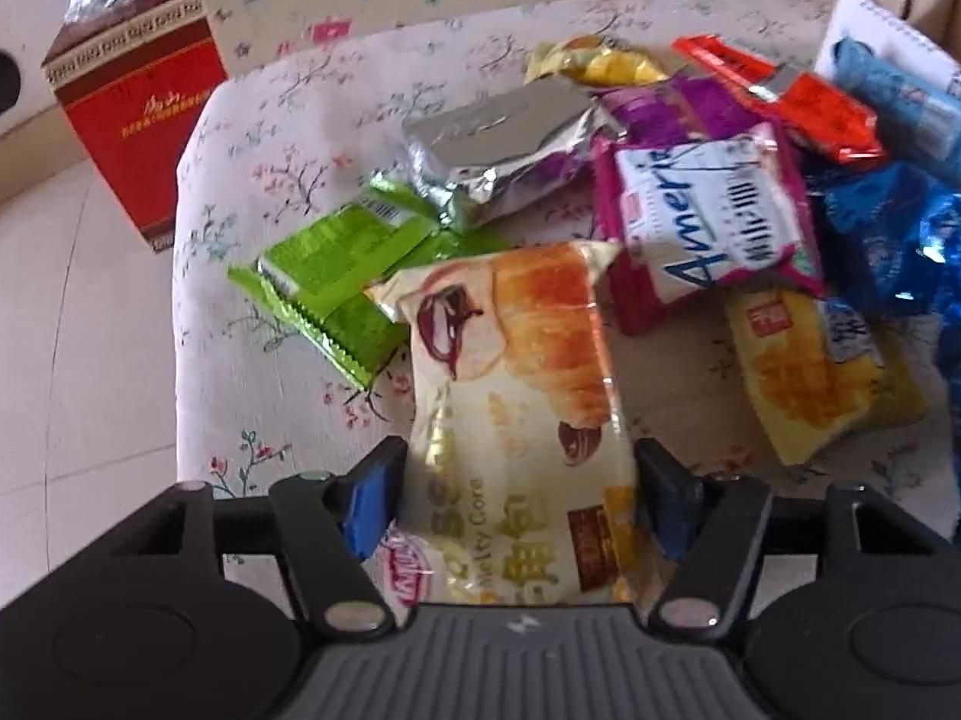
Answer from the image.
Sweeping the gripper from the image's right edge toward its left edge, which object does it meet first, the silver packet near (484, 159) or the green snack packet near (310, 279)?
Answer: The silver packet
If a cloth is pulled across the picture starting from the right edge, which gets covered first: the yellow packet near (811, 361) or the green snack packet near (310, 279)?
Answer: The yellow packet
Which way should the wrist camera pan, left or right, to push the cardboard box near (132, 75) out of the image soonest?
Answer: Right
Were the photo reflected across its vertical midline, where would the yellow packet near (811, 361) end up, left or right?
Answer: Left
